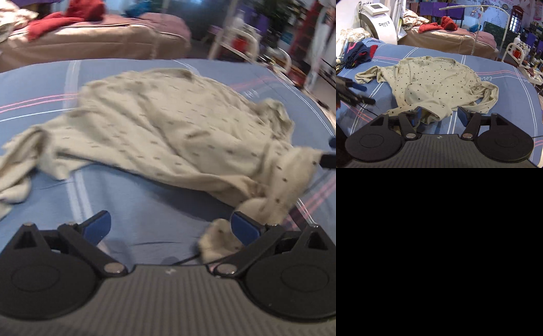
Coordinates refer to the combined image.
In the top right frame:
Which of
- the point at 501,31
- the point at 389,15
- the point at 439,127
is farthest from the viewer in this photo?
the point at 501,31

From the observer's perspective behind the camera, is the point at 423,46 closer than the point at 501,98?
No

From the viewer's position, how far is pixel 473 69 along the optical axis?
1.493ft

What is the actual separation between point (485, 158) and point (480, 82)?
1.065ft

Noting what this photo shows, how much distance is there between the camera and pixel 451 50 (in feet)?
3.885

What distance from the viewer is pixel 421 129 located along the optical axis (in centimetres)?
23.7

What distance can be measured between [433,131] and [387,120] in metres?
0.194

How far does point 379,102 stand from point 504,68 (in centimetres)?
56.7

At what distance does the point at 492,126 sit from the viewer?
0.063 m

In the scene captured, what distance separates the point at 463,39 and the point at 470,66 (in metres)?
0.746

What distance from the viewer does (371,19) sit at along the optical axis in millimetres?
681

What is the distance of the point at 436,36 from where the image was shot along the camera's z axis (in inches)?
43.86

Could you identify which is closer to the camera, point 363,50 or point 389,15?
point 363,50

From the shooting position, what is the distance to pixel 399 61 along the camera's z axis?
1.590ft

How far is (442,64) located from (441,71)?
0.059 meters

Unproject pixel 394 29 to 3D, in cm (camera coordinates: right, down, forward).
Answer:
(-60.5, -73.4, 103.6)

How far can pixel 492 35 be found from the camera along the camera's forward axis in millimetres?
1108

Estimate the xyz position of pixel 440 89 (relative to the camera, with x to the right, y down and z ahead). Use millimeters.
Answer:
(3, 19, 330)

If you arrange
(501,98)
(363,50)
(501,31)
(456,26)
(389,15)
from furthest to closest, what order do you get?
(501,31)
(456,26)
(389,15)
(363,50)
(501,98)

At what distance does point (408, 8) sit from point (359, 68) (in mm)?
2091

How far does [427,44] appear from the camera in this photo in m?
1.202

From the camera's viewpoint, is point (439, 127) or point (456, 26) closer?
point (439, 127)

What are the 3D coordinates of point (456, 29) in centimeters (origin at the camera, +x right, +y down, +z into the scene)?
(24.2, -78.5, 123.8)
